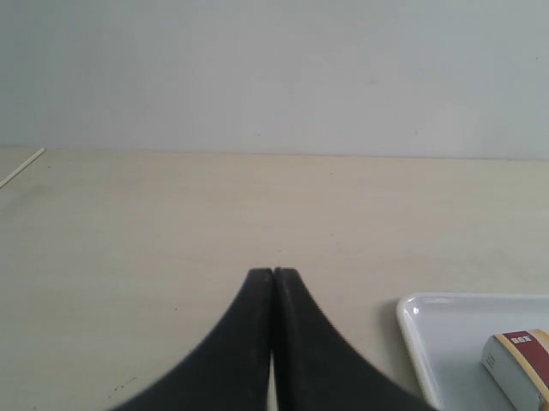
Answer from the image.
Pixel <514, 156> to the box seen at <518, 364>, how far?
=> It's about 52.4 cm.
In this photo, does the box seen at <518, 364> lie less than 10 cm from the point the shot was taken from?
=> no
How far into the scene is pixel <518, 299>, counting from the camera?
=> 39.9 cm, roughly.
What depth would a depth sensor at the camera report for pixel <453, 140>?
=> Around 68.2 cm.
